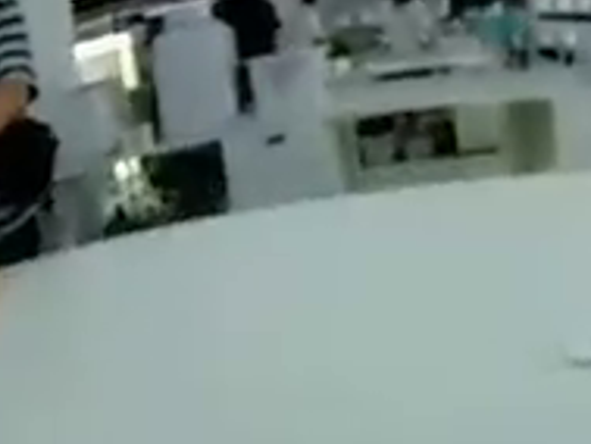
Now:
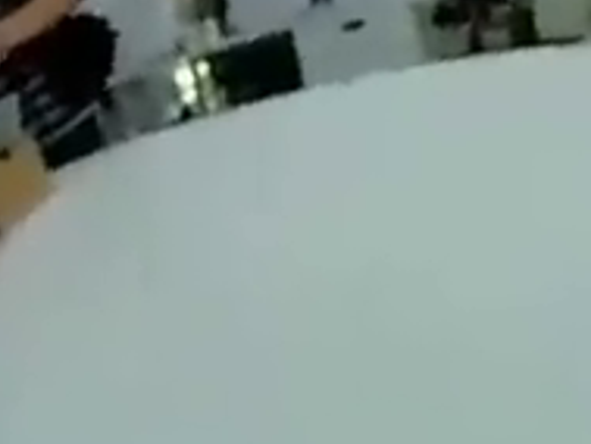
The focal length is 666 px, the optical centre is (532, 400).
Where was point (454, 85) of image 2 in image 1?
[354, 217]
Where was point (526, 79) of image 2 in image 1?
[416, 212]
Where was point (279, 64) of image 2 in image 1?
[207, 169]
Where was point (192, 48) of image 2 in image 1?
[127, 150]
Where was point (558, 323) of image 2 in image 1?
[373, 441]
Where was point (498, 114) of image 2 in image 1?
[372, 252]
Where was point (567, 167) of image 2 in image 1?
[414, 306]
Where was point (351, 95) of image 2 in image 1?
[256, 225]
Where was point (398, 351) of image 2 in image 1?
out of view
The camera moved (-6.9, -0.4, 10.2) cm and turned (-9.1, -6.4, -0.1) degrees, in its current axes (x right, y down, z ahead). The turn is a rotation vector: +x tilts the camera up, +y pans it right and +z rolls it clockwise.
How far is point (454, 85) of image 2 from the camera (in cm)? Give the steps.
Match in image 1: (354, 217)
Lens distortion: too large to triangulate
Depth: about 73.0 cm
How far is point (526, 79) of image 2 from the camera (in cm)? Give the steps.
Match in image 1: (416, 212)
Lens distortion: too large to triangulate
Depth: about 71.7 cm
